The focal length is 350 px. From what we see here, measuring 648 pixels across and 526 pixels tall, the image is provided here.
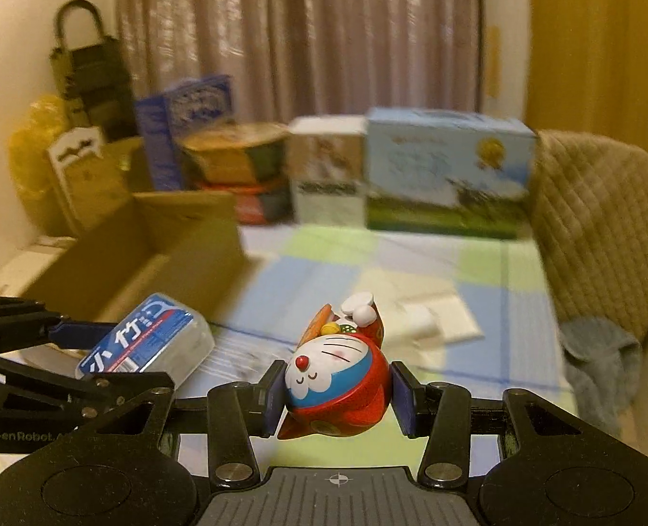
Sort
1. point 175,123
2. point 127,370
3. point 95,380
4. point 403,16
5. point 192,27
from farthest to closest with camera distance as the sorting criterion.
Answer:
1. point 192,27
2. point 403,16
3. point 175,123
4. point 127,370
5. point 95,380

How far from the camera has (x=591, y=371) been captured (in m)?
0.57

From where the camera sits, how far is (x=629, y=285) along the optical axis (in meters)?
0.58

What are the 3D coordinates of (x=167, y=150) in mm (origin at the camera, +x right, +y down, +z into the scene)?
(-308, -224, 633)

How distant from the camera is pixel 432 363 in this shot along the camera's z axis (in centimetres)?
39.2

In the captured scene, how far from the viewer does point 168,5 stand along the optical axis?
1363 mm

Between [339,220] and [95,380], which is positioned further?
[339,220]

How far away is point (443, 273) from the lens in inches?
20.76

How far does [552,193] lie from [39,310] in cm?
76.0

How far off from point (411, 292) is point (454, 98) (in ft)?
3.98

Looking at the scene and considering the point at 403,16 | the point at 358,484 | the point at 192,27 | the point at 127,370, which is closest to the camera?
the point at 358,484

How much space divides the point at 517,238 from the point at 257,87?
1.39 m

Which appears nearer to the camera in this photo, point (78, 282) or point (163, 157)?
point (78, 282)

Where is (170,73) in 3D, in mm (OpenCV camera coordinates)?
(-827, -1028, 1605)

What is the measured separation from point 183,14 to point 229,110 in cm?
118.8

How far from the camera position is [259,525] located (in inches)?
1.68

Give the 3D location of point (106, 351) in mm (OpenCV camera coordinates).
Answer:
(-132, 51, 183)

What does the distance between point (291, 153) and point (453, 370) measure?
0.43 meters

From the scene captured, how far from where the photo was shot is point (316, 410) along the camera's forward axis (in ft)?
0.36

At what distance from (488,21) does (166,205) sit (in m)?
1.16

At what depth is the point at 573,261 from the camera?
0.61m

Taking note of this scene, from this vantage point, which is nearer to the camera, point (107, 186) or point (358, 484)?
point (358, 484)

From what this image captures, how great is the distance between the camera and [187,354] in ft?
0.66
